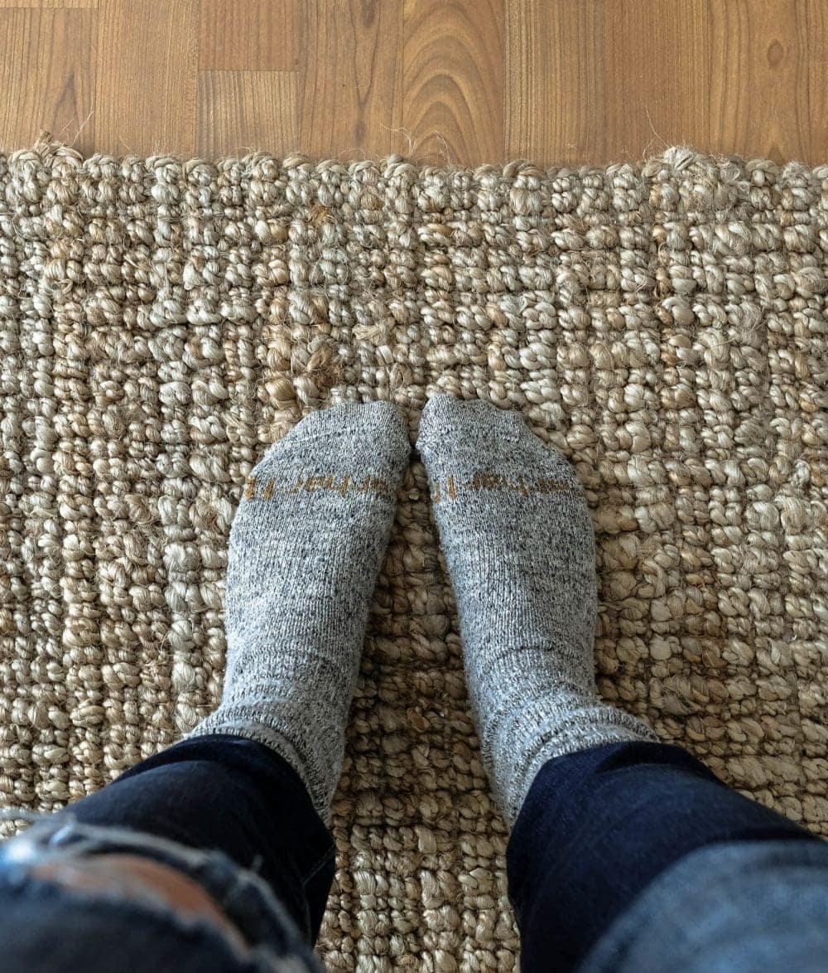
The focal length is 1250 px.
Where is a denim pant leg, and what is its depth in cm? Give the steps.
Position in the image: (227, 816)
Edge pixels: (125, 772), (334, 865)
Size in the image = √((334 − 125)² + (865 − 772)²) = 229 px
True size ≈ 10.7 cm
Depth = focal length × true size ÷ size in the image = 1250 × 10.7 ÷ 229 = 58.4 cm
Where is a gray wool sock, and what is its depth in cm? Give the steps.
Position in the image: (519, 591)
Edge pixels: (478, 401), (513, 821)
Size in the image = √((513 − 478)² + (821 − 401)²) = 421 px
True size ≈ 24.9 cm
Depth = focal length × true size ÷ size in the image = 1250 × 24.9 ÷ 421 = 73.9 cm
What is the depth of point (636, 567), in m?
0.752
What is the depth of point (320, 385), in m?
0.758
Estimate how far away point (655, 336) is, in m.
0.756
